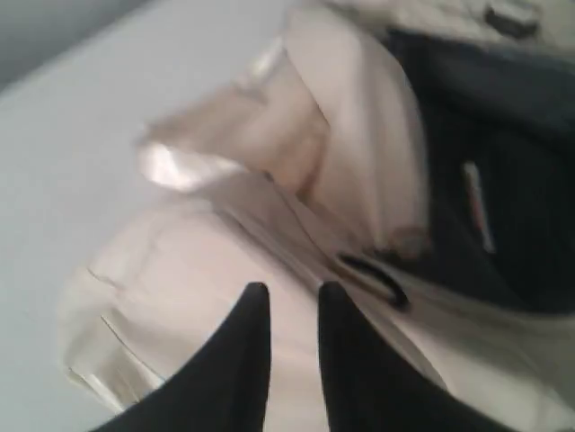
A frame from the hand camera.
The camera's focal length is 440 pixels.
Order the spot at pixel (52, 312) and the spot at pixel (23, 192) by distance to the camera: which is closest? The spot at pixel (52, 312)
What's the 3D distance the spot at pixel (77, 401) to the spot at pixel (490, 209)? Roughly 38.5 cm
Depth estimate for the spot at pixel (77, 401), please. Roughly 33.6 cm
